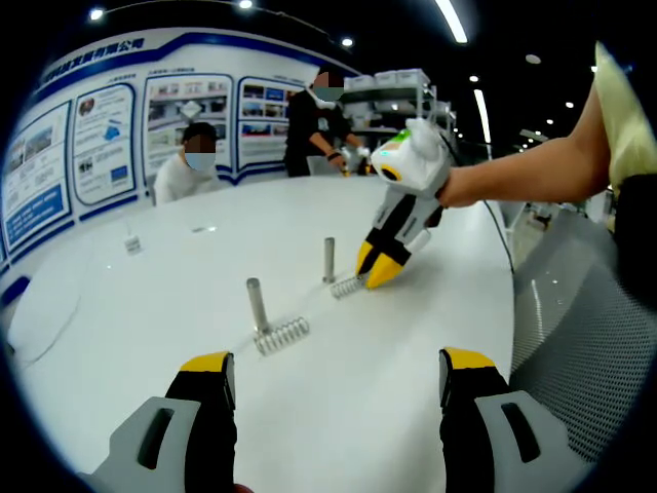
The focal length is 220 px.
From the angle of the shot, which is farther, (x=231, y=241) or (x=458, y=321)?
(x=231, y=241)

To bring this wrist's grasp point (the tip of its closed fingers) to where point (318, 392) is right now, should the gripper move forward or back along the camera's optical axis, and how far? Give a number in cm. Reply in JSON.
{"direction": "forward", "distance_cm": 2.7}

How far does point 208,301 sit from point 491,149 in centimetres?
458.3

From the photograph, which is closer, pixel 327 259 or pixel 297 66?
pixel 327 259

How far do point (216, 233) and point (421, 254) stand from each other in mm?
421

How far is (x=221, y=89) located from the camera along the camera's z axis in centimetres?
153.1

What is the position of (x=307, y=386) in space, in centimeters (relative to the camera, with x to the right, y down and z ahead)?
(-2.0, 10.6, 14.7)

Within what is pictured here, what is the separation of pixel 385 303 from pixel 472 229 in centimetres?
44.8

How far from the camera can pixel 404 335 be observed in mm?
199

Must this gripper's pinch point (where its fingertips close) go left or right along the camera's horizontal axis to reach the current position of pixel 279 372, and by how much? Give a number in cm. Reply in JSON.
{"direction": "left", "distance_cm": 4.7}

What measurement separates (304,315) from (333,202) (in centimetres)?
51.5

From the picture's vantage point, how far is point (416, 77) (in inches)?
58.47

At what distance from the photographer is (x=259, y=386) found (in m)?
0.142

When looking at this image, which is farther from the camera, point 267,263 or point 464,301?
point 267,263

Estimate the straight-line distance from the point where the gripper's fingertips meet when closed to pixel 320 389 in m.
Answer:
0.058

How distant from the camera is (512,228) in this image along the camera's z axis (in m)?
0.742

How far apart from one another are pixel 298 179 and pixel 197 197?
621 millimetres

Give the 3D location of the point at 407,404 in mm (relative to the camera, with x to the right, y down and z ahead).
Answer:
(57, 117, 130)

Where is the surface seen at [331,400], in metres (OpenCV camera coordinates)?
(-0.001, 0.112, 0.137)

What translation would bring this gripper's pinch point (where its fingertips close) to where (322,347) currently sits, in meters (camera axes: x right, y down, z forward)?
(-0.012, 0.029, 0.071)

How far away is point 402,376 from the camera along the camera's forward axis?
0.508ft

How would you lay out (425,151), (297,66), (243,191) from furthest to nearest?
(297,66)
(243,191)
(425,151)

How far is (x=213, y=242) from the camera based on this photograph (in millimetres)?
384

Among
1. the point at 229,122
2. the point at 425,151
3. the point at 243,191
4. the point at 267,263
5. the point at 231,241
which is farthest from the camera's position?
the point at 229,122

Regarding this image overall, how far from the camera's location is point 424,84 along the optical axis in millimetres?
1556

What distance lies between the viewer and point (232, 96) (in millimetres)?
1656

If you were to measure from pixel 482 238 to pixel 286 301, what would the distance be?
1.611 ft
